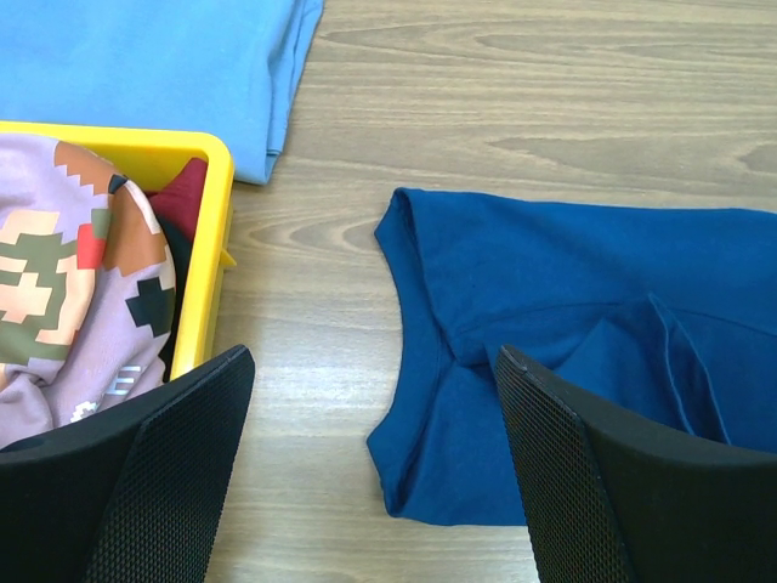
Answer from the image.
Operator: The navy t-shirt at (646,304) within 50 cm of the fingers' ends? Answer yes or no.
Robot: yes
